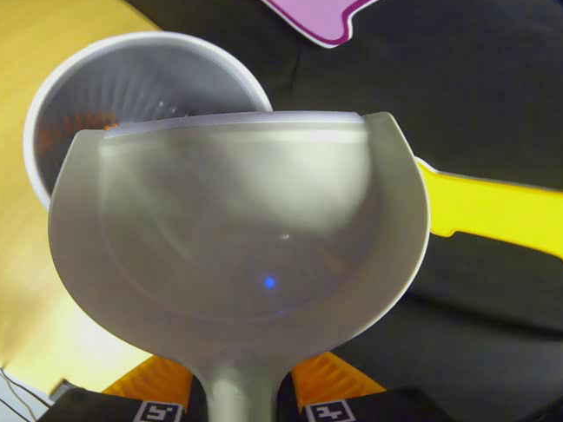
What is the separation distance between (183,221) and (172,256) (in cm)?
2.5

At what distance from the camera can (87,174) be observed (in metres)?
0.14

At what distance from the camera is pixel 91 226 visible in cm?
13.8

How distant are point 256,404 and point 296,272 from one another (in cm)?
9.0

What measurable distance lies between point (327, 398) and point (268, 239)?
0.11 metres

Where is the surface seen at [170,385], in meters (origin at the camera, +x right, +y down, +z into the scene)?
(-0.040, 0.078, 0.082)

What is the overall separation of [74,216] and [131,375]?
10.5 cm

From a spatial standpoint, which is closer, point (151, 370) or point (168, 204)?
point (151, 370)

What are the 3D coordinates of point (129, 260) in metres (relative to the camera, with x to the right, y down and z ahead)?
(-0.090, 0.034, 0.145)

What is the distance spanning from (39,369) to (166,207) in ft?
1.53

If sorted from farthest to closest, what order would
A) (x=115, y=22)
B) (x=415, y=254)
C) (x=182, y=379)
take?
(x=115, y=22) > (x=415, y=254) > (x=182, y=379)

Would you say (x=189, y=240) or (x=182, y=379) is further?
(x=189, y=240)

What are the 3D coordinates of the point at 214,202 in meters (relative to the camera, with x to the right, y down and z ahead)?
(-0.041, -0.006, 0.165)

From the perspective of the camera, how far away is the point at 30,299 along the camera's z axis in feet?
0.89

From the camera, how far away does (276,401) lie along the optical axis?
0.08 meters

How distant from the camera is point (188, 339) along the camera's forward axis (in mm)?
115

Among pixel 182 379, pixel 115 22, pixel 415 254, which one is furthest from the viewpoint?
pixel 115 22

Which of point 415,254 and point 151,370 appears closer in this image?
point 151,370

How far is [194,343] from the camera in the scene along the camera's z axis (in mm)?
112

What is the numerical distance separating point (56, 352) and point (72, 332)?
0.06 m

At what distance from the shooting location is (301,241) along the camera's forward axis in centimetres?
16.7

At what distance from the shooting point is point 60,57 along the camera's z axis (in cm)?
28.3

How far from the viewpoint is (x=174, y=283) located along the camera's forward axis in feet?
0.48
